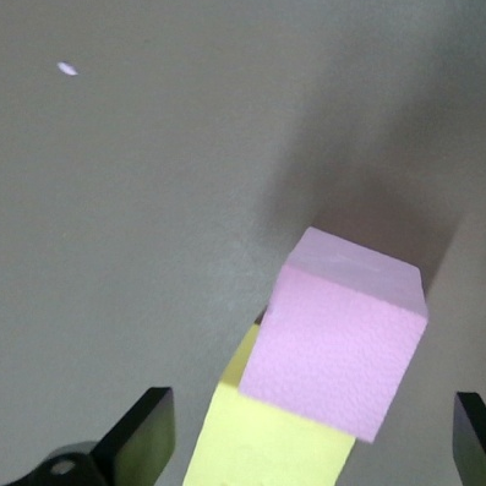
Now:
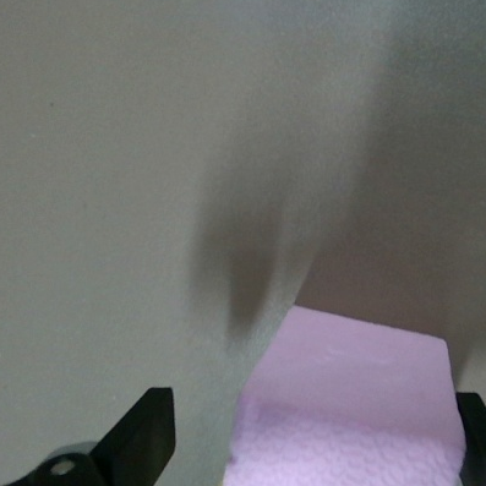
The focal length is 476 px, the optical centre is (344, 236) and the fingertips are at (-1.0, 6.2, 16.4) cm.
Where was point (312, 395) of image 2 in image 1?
[330, 274]
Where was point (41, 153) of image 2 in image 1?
[130, 78]
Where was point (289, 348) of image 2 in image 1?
[311, 248]
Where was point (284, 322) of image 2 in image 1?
[304, 235]
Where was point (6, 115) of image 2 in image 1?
[107, 44]
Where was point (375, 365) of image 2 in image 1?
[370, 270]
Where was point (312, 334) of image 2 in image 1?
[326, 245]
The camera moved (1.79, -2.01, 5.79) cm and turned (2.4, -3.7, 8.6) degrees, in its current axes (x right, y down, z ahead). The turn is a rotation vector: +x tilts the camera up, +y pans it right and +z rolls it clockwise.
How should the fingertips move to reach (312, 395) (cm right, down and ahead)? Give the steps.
Match in image 1: (330, 274)
Lens distortion: small
With the camera's turn undone = (330, 274) rotated by (-2.4, 3.7, -8.6) degrees = (368, 293)
Shift in y = 293 − 395 = -102 px
Pixels from centre = 293 − 236 = 57 px
Depth = (focal length × move down − pixels from centre × move ahead) ÷ shift = (476 × (-2.01) − 57 × 5.79) ÷ (-102) = (-956.76 − 330.03) ÷ (-102) = -1286.79 ÷ (-102) = 12.6 cm
Right of the camera = (x − centre x) × depth ÷ focal length = (312 − 344) × 12.6 ÷ 476 = -0.8 cm
Down from the camera = (y − centre y) × depth ÷ focal length = (395 − 236) × 12.6 ÷ 476 = 4.2 cm
From the fingertips = (right, down, depth) − fingertips = (-0.8, 4.2, 12.6) − (-1.0, 6.2, 16.4) = (0.2, -2.0, -3.8) cm
Between the fingers? no
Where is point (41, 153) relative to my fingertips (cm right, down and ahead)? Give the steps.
Match in image 1: (130, 78)
Lens distortion: small
With the camera's turn undone = (130, 78) rotated by (-2.4, 3.7, -8.6) degrees = (149, 134)
Shift in x = 149 − 41 = 108 px
Pixels from centre = 149 − 344 = -195 px
Depth = (focal length × move right − pixels from centre × move ahead) ÷ shift = (476 × 1.79 − (-195) × 5.79) ÷ 108 = (852.04 − (-1129.05)) ÷ 108 = 1981.09 ÷ 108 = 18.3 cm
Right of the camera ≈ -11.8 cm
Down from the camera ≈ -3.2 cm
From the fingertips = (right, down, depth) − fingertips = (-11.8, -3.2, 18.3) − (-1.0, 6.2, 16.4) = (-10.8, -9.4, 1.9) cm
Between the fingers? no
